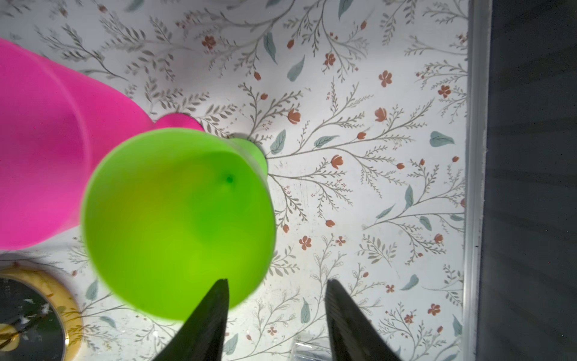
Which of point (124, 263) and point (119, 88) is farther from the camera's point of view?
point (119, 88)

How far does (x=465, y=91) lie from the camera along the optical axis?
0.246 metres

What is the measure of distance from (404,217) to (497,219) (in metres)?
0.157

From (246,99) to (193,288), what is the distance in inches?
7.85

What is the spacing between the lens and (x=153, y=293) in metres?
0.092

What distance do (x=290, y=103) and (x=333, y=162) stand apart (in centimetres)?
8.6

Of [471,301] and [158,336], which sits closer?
[158,336]

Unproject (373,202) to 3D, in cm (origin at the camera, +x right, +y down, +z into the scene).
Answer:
(12.2, 3.2, 25.9)

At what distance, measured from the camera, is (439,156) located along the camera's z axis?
0.254 m

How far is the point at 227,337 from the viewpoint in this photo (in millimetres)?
276

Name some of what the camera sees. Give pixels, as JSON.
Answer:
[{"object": "green wine glass", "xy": [178, 218]}, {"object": "pink wine glass", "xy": [38, 150]}]

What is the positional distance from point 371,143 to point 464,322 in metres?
0.271

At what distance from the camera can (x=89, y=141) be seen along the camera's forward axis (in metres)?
0.087

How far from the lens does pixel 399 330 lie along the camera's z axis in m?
0.277

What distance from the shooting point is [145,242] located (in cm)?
10.3

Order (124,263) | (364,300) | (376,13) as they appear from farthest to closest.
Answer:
(364,300) > (376,13) > (124,263)

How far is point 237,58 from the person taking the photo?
0.783 ft

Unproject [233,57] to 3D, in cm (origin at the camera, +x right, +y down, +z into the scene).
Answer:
(-5.2, -13.1, 23.9)
